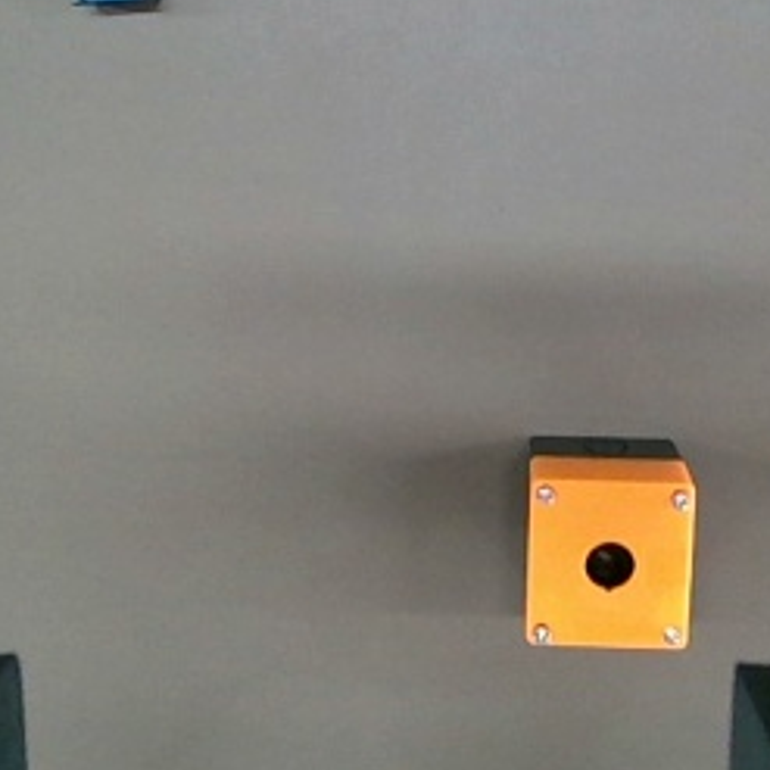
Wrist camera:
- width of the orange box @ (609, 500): 7.1 cm
